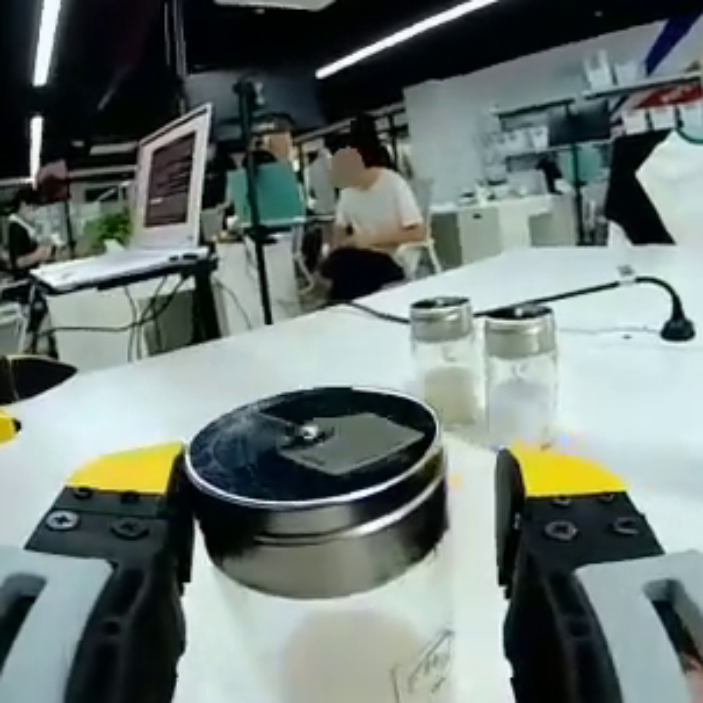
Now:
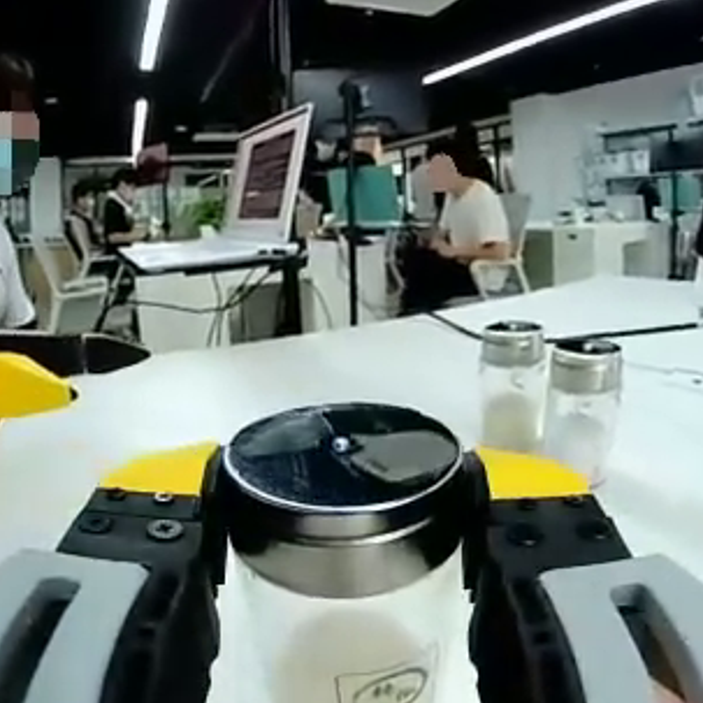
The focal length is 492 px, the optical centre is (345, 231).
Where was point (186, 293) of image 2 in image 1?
[100, 312]
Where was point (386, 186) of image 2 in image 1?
[289, 183]
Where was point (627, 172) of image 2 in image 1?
[526, 149]
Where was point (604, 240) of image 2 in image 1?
[509, 216]
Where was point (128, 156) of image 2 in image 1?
[27, 176]
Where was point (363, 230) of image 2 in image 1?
[268, 229]
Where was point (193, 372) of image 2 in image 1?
[126, 385]
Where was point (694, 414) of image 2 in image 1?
[630, 366]
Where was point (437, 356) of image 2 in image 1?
[362, 341]
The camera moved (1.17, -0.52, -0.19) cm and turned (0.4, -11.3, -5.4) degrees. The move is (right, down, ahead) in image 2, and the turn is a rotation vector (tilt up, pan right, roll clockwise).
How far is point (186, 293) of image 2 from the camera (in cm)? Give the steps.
Same point in image 1: (100, 312)
Lens distortion: too large to triangulate
Depth: about 194.9 cm
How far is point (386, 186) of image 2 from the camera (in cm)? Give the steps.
Same point in image 1: (289, 183)
Lens distortion: small
Without the rotation = (289, 183) rotated by (-0.4, 11.3, 5.4) degrees = (391, 186)
Disparity in x = 391 - 386 = 5 px, too small to triangulate
Depth: about 206.2 cm
